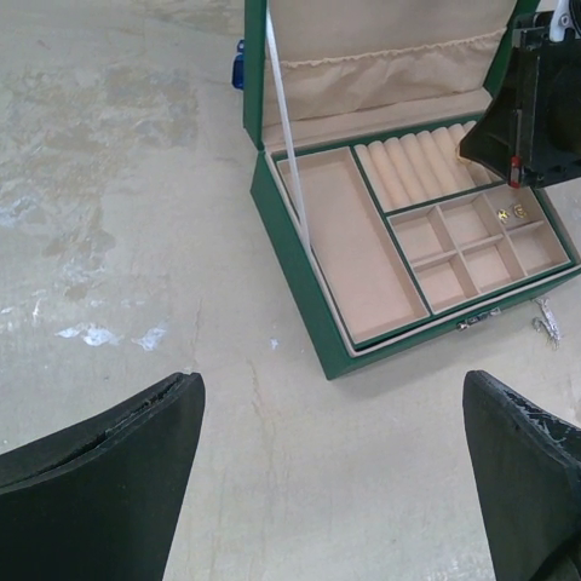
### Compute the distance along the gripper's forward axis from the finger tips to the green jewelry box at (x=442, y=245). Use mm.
229 millimetres.

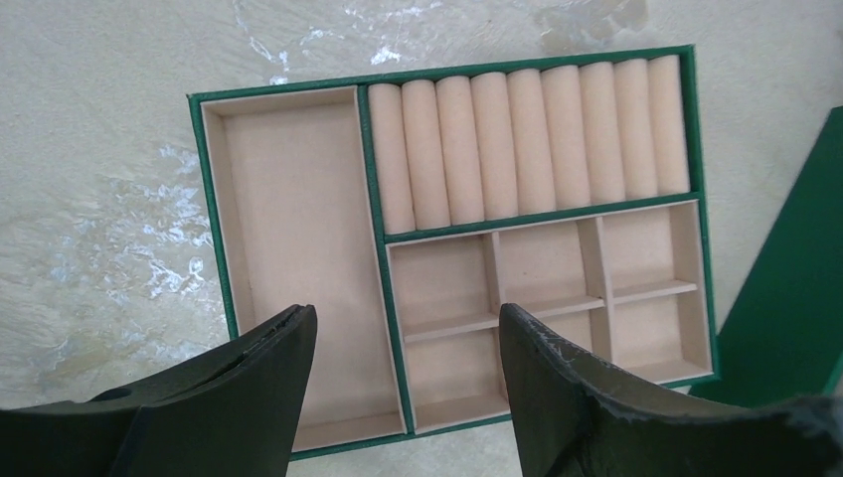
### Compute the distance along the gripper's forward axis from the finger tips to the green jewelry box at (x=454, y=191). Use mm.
58 millimetres.

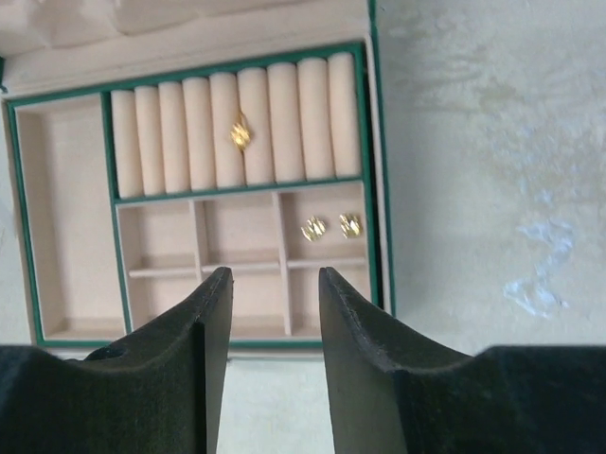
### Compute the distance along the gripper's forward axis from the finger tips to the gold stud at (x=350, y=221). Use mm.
60 millimetres.

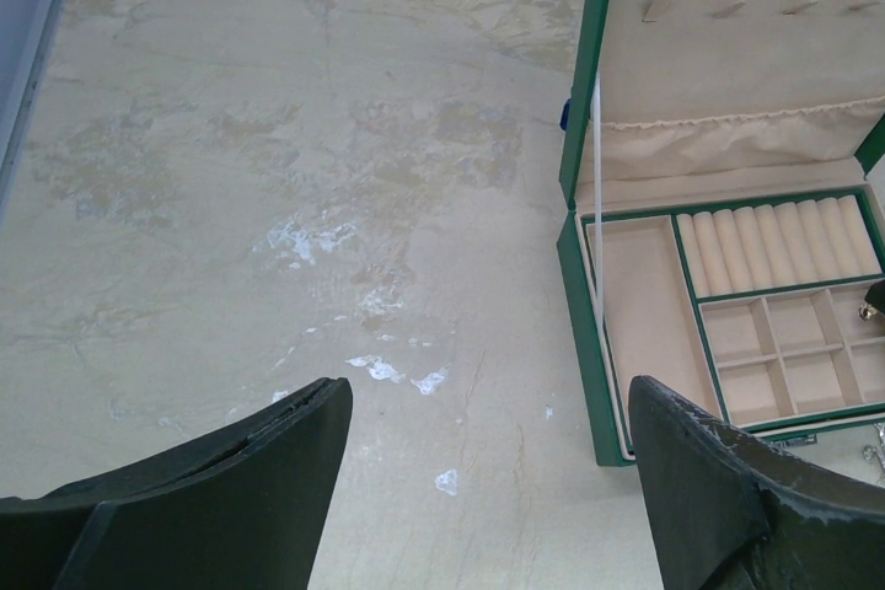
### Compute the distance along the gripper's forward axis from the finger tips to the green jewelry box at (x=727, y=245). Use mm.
193 millimetres.

